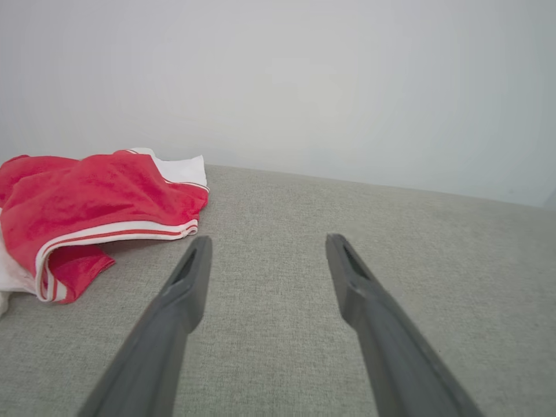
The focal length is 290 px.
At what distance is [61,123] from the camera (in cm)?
52.9

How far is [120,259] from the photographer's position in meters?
0.26

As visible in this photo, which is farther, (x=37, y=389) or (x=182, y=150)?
(x=182, y=150)

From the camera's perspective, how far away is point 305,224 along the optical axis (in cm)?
33.0

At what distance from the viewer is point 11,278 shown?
0.670 feet

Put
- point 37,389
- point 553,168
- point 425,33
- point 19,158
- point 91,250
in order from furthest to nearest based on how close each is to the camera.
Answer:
1. point 553,168
2. point 425,33
3. point 19,158
4. point 91,250
5. point 37,389

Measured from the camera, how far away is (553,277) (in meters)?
0.30

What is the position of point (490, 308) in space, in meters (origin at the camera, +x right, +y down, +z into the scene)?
(0.189, 0.090, 0.257)

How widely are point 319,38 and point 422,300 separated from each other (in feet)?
1.36

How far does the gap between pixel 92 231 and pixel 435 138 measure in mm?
596

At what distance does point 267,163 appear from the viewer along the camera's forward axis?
58.3 cm

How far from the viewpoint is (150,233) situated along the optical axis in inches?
10.09

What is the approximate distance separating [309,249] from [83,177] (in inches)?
8.51

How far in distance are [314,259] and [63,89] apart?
543 millimetres

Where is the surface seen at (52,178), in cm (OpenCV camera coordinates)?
(-23.8, -3.1, 29.0)

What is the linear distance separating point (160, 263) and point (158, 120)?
365mm

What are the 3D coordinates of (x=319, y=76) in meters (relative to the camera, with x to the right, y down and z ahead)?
(0.071, -0.229, 0.492)

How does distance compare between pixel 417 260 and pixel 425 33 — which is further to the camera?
pixel 425 33

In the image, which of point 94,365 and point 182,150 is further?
point 182,150

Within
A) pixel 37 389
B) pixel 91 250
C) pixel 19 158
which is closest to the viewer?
pixel 37 389

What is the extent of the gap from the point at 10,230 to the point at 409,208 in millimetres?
432

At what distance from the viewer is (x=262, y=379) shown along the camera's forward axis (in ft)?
0.62

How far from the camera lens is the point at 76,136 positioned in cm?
54.6
